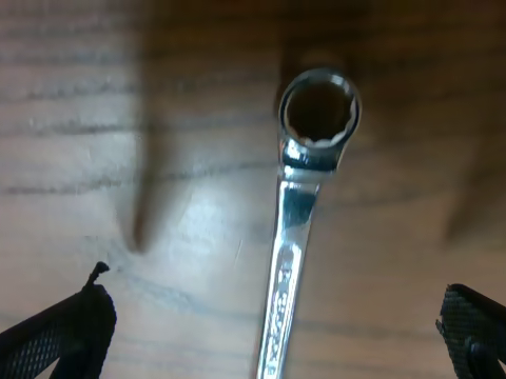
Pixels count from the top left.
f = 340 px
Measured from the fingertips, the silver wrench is 0.049 metres away.
